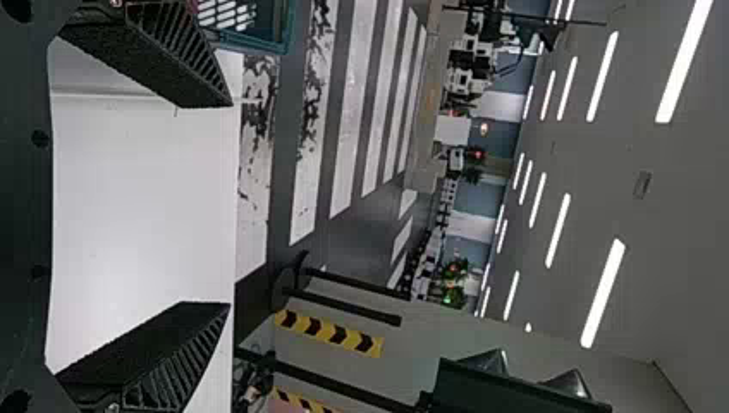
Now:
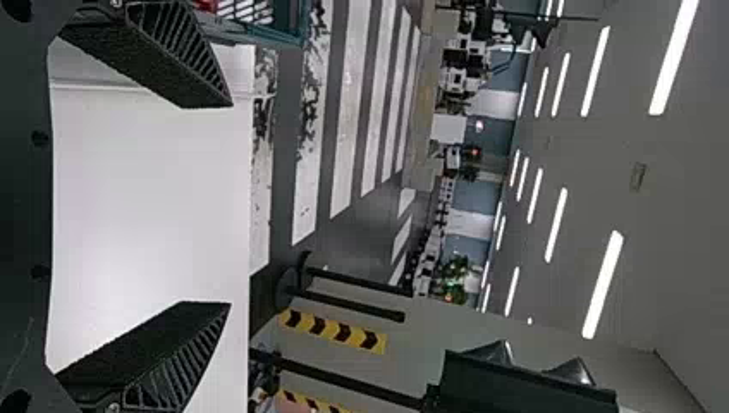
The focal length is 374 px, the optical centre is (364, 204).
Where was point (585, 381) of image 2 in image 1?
[581, 394]
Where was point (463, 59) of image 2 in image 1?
[469, 60]
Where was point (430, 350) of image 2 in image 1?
[425, 356]
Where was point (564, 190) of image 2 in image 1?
[568, 195]
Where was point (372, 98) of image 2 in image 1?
[375, 99]
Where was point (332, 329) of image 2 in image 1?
[328, 331]
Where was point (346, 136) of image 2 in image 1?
[348, 136]
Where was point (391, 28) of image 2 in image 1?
[396, 29]
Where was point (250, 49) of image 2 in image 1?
[238, 52]
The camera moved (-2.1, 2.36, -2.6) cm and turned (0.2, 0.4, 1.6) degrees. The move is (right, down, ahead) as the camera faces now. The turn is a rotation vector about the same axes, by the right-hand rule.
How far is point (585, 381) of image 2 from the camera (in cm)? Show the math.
In image 1: (581, 394)
Lens distortion: small
Corrected for the turn = (581, 394) rotated by (-0.2, -0.4, -1.6) degrees = (583, 389)
Parallax in y = 389 - 381 = 8 px, too small to triangulate
Depth by eye ~ 166.9 cm
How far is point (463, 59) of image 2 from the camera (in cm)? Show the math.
In image 1: (469, 60)
Lens distortion: small
Corrected for the turn = (469, 60) rotated by (-0.2, -0.4, -1.6) degrees = (462, 59)
Parallax in x = 462 - 463 = -1 px, too small to triangulate
Depth by eye ~ 853.6 cm
